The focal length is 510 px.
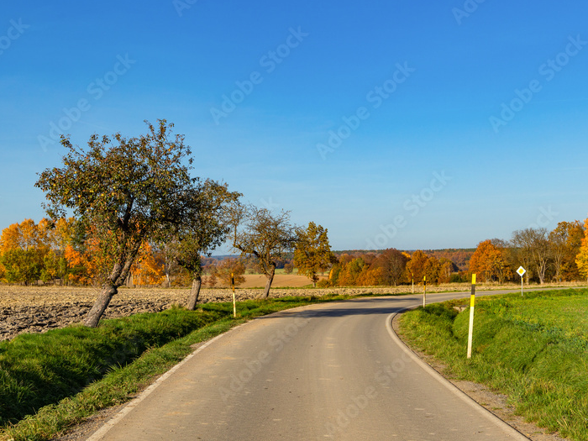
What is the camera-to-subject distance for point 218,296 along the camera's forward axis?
4502cm

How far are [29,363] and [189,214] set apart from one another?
10154 mm

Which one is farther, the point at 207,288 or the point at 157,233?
the point at 207,288

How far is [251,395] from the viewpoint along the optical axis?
817 centimetres

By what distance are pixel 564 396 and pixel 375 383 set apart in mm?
3116

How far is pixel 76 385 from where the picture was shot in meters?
9.42

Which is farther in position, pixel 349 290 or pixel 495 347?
pixel 349 290

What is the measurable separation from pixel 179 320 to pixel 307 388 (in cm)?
1170

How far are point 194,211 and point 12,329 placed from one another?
7277 mm

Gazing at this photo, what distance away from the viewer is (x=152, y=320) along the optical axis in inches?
712

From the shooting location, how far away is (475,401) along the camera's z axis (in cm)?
795

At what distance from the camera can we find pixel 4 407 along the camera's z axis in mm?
7284

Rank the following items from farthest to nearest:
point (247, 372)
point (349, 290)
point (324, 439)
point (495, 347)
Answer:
point (349, 290), point (495, 347), point (247, 372), point (324, 439)

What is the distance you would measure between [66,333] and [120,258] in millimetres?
4754

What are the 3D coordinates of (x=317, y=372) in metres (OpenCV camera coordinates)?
(0.47, 3.10, 10.16)

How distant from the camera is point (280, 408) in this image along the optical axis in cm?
733

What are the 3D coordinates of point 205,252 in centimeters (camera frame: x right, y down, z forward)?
(-374, 137, 2147)

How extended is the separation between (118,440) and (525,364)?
27.5 ft

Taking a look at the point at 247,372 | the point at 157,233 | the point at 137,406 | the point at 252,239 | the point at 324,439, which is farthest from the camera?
the point at 252,239

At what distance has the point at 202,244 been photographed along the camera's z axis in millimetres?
20581

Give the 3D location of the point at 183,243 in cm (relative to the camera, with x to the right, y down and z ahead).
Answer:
(-414, 87, 1913)

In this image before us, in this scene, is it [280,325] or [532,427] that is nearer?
[532,427]

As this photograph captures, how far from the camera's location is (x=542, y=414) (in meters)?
6.77
